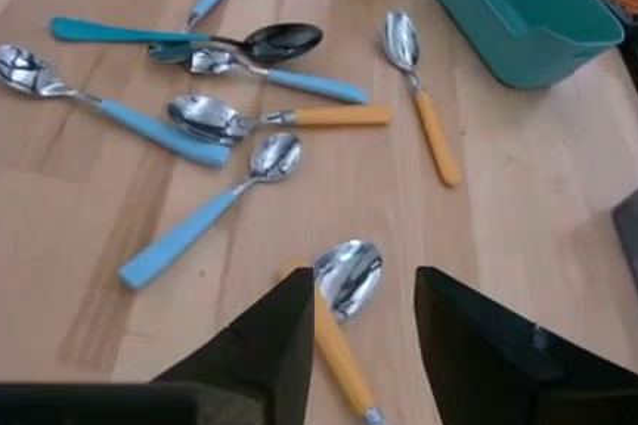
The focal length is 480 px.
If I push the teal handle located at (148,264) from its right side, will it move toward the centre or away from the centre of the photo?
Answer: away from the centre
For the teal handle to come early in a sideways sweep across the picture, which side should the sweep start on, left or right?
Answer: left
